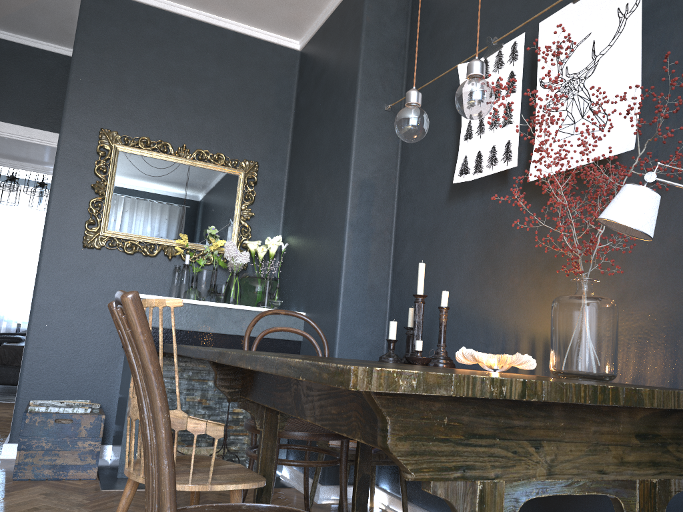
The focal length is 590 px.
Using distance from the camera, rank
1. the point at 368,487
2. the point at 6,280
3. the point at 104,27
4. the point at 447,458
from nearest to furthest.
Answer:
the point at 447,458 → the point at 368,487 → the point at 104,27 → the point at 6,280

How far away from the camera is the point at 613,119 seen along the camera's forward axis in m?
1.88

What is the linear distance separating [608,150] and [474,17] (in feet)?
4.39

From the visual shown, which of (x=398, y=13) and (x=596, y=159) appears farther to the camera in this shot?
(x=398, y=13)

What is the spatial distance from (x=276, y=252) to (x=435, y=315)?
166cm

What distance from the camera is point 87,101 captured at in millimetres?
3749

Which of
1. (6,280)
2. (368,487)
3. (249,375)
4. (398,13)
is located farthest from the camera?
(6,280)

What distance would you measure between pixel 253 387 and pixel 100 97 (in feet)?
8.76

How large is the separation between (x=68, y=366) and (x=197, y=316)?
93cm

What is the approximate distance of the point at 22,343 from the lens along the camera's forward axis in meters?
6.21

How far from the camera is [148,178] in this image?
12.6 ft

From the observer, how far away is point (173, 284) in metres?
3.78

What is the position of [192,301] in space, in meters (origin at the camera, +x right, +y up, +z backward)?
(-0.83, -0.20, -3.29)

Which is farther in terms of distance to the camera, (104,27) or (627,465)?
(104,27)

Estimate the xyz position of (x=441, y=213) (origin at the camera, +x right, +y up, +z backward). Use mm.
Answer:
(493, 257, -2902)

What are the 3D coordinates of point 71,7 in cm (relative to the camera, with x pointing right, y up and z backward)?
(-191, 182, -418)

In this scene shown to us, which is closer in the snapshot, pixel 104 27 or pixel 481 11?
pixel 481 11

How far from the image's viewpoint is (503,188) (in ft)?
8.19

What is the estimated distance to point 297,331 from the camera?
2.66 metres

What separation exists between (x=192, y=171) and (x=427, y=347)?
207 cm

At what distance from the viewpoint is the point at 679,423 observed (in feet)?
4.05

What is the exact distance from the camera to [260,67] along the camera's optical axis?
168 inches

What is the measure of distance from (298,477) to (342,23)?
272cm
